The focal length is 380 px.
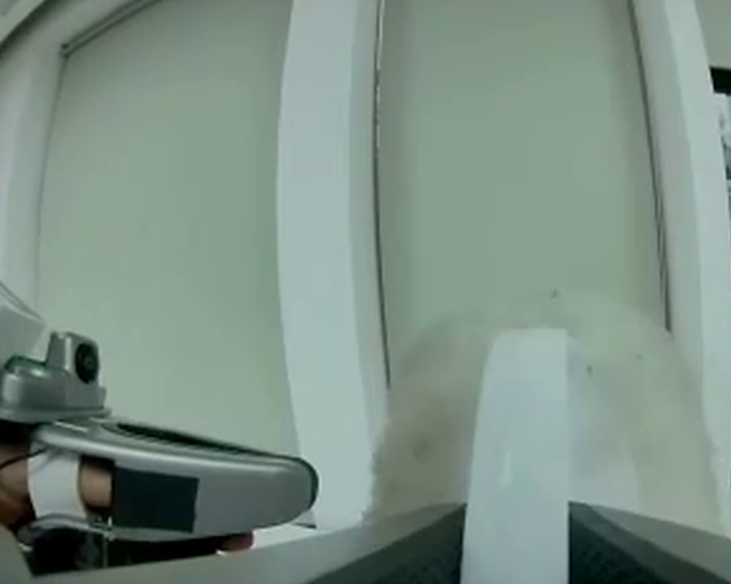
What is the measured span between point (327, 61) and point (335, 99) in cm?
12.8

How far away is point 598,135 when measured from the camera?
0.89 meters

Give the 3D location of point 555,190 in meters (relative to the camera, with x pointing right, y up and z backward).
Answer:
(0.490, 0.289, -0.934)

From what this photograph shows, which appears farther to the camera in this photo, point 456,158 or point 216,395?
point 216,395

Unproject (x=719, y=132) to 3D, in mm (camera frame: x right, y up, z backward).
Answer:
(787, 422, -610)

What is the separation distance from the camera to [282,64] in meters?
1.26

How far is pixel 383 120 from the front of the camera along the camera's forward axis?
1.12 meters

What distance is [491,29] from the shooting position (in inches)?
40.28

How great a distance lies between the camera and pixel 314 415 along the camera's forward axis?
3.312ft

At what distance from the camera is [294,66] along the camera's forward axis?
1.07 m

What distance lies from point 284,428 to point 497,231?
2.815 feet

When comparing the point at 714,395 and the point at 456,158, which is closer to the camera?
the point at 714,395

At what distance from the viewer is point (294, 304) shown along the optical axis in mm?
1032

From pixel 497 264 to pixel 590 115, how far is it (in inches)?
20.35

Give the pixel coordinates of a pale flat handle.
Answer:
(522, 451)

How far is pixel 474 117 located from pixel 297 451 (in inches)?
43.68

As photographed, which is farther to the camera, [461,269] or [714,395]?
[461,269]

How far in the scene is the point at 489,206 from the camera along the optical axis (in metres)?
1.00
